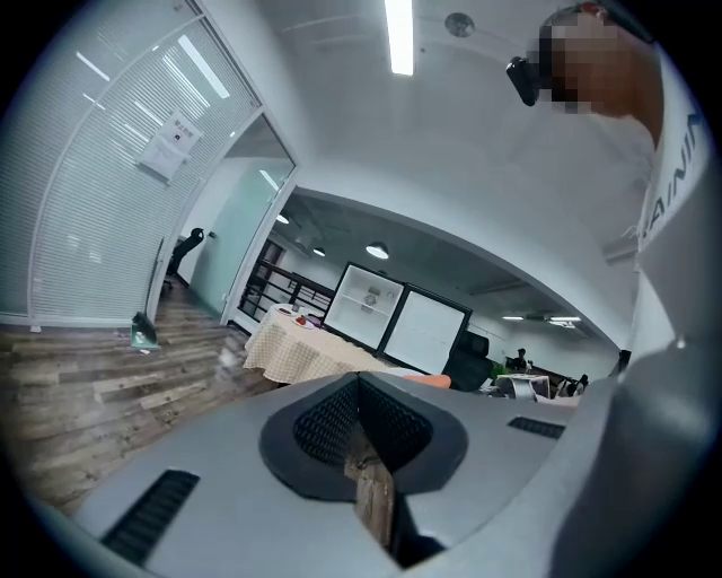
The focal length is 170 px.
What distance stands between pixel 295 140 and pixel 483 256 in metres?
2.772

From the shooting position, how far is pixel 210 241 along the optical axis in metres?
1.966

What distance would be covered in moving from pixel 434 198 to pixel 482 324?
408.9 centimetres

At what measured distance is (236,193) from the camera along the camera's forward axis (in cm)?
200.4

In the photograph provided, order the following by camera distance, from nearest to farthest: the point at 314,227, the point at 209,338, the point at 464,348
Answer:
1. the point at 464,348
2. the point at 209,338
3. the point at 314,227

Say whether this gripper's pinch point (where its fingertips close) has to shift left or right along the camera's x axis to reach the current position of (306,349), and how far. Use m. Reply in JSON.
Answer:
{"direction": "left", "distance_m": 0.245}

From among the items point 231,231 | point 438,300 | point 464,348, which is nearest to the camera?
point 438,300

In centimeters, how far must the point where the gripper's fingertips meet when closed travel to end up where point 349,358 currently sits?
72.2

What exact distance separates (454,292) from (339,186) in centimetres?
398.9

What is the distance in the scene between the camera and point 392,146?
2007 millimetres

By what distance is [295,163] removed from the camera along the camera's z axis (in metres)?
1.905

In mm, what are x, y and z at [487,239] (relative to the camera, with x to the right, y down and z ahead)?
(1490, -574, 1661)

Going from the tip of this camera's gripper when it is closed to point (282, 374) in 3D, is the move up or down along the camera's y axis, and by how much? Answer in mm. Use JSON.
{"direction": "down", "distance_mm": 341}

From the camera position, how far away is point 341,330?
105.3 centimetres

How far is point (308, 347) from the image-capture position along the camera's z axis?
72.2 centimetres

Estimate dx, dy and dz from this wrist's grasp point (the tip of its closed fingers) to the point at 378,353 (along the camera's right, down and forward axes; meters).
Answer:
(0.100, 0.311, 0.811)

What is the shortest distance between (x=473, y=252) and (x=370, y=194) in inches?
56.63

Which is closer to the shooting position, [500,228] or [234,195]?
[500,228]

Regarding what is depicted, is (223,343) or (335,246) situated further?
(335,246)

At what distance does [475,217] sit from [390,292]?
5.071 feet

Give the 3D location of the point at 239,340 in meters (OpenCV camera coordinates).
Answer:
(-1.419, 0.607, 1.740)

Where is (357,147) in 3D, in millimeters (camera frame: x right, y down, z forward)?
(-33, -2112, 2100)

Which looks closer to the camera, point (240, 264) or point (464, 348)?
point (464, 348)

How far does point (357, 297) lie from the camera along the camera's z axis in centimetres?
124.2

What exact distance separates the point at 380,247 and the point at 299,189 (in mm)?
1857

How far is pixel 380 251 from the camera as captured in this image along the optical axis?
3396mm

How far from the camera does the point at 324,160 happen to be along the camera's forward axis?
2.155 meters
